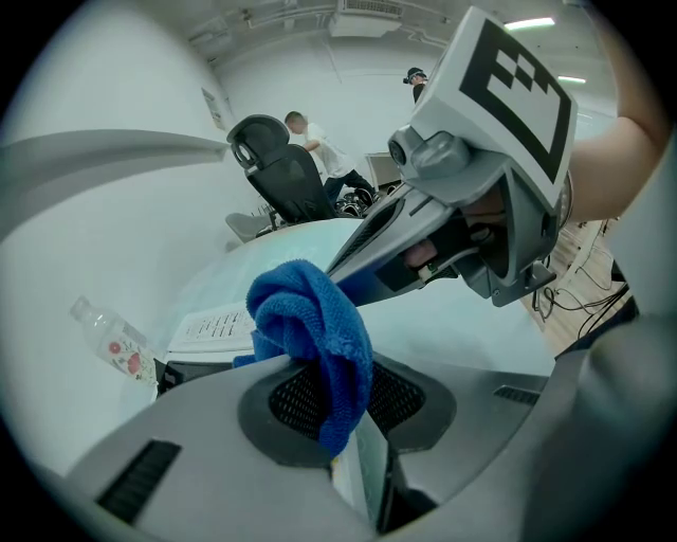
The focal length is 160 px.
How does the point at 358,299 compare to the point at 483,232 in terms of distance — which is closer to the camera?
the point at 483,232

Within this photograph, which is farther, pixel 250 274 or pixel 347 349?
pixel 250 274

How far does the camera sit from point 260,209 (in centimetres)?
204.9

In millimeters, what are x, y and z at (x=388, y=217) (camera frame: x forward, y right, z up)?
(116, 38, 39)

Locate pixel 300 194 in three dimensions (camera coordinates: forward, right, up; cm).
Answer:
(63.8, -16.4, 32.1)

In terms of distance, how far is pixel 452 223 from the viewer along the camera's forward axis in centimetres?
6.2

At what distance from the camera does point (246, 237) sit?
1.017 m

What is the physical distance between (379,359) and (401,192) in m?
0.114

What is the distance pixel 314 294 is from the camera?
3.02 inches

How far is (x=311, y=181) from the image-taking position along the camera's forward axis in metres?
0.512

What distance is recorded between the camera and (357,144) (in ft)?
7.447

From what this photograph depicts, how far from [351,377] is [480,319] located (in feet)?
0.658

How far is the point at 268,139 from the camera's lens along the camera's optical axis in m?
0.444

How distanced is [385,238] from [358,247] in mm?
47

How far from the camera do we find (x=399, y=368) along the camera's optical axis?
0.231 feet

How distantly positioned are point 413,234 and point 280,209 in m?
0.918

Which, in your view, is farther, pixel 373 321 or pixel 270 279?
pixel 373 321
